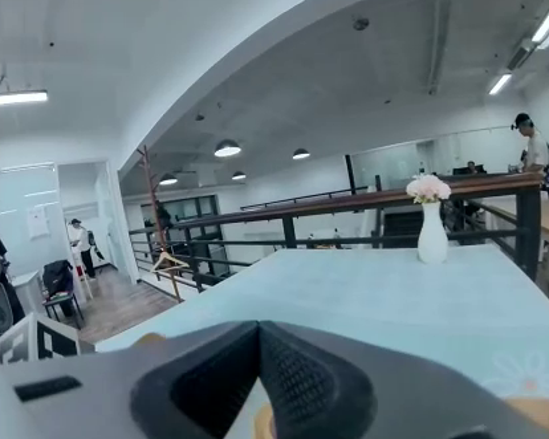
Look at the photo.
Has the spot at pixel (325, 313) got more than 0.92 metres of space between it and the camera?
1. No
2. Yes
1
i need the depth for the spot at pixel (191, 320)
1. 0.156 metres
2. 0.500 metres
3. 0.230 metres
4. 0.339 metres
2
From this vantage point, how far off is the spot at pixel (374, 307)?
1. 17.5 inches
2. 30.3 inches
1
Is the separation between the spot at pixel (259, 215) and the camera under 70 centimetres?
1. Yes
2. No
2
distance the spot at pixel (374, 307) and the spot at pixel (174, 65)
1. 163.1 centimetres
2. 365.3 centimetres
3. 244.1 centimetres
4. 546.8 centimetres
3
